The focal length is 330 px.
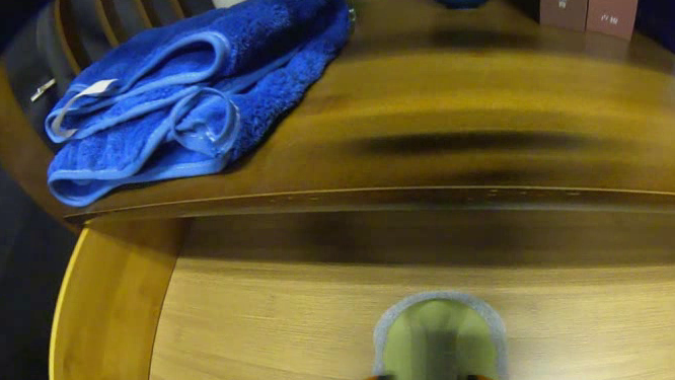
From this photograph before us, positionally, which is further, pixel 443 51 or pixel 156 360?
pixel 156 360

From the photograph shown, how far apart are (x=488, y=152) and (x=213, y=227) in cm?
25.8

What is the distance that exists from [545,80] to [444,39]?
82 mm

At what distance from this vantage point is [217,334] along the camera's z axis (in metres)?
0.22

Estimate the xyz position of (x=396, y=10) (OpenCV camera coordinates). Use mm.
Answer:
(38, -191, 260)

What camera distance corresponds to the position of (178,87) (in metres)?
0.13

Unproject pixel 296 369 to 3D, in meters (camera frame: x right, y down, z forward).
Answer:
(-0.034, 0.127, 0.183)

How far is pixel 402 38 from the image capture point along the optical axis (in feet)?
0.66

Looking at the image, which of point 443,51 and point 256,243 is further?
point 256,243

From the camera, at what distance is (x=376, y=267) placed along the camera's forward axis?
21.6 cm

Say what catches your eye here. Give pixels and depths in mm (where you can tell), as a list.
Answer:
- folded blue towel [191, 90]: 131 mm
- clear glass [435, 379]
- countertop [501, 126]: 112 mm

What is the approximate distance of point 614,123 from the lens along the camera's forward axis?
0.324ft

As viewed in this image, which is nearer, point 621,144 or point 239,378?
point 621,144

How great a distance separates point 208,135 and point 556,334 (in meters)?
0.21

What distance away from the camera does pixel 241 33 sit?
0.410 ft

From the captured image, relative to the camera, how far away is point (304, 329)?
0.659ft

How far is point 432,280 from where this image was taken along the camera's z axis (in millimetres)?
196

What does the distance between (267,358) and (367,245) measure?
0.377 feet
